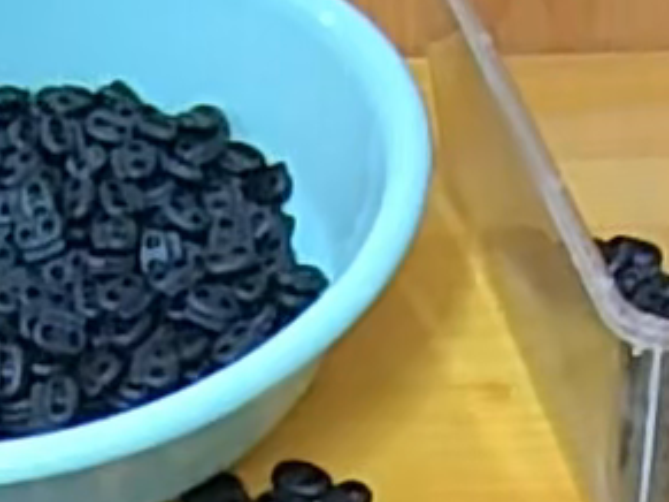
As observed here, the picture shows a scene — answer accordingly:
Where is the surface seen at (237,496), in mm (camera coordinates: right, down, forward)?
(-34, 86, 549)

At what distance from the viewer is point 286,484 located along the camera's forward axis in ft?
1.809

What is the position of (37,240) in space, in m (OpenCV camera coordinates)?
(-0.113, -0.004, 0.597)

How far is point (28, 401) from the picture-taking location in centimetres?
56.2

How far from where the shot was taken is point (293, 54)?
0.589 metres

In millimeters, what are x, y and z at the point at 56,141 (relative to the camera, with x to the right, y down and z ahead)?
(-113, -44, 633)

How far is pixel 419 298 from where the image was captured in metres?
0.612

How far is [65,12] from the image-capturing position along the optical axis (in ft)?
2.099

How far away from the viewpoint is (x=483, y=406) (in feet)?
1.898

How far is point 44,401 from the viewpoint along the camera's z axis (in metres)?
0.562

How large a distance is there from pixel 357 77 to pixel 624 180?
0.535 ft

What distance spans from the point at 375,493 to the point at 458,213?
0.150 m

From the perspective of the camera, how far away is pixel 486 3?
69.5 centimetres

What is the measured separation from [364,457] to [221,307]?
0.079m

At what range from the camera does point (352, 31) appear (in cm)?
56.0
